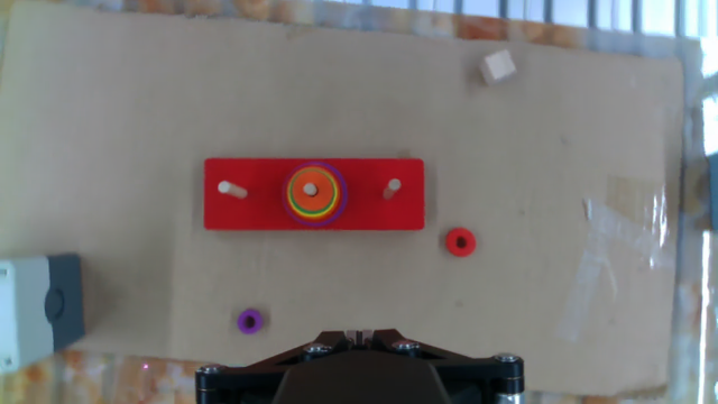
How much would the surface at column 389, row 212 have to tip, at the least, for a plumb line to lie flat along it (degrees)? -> 87
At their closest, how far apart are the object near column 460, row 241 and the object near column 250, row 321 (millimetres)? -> 163
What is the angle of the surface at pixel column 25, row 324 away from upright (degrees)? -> 4
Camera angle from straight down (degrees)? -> 4
